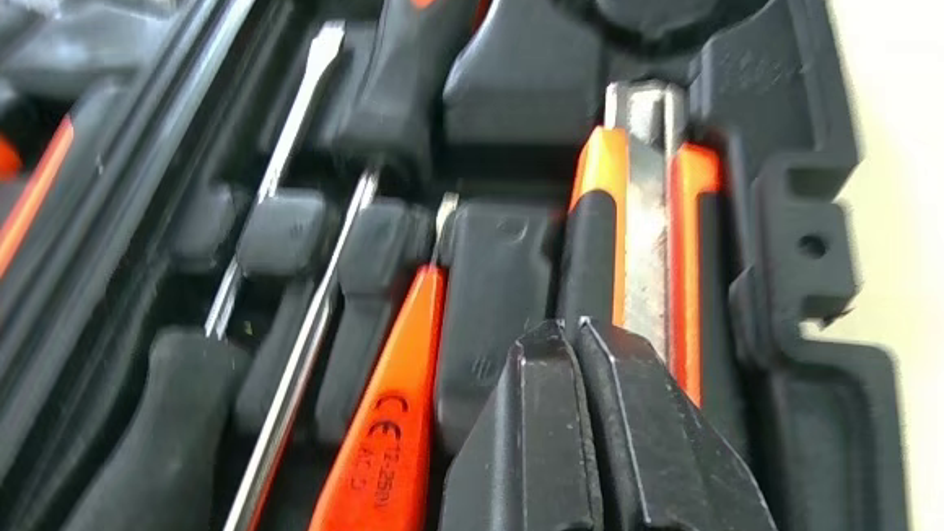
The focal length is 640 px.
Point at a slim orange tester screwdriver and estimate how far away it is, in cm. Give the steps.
Pixel: (367, 489)
Edge pixels: (329, 476), (426, 505)
Size in the image = √((426 − 329)² + (505 − 476)²) = 101 px
Real size ≈ 1.7 cm
Distance = focal length × real size ÷ size in the image = 640 × 1.7 ÷ 101 = 10.8 cm
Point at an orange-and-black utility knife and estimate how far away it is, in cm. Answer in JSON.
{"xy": [642, 241], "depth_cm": 12.2}
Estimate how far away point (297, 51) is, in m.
0.168
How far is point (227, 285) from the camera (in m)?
0.130
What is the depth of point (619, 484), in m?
0.062
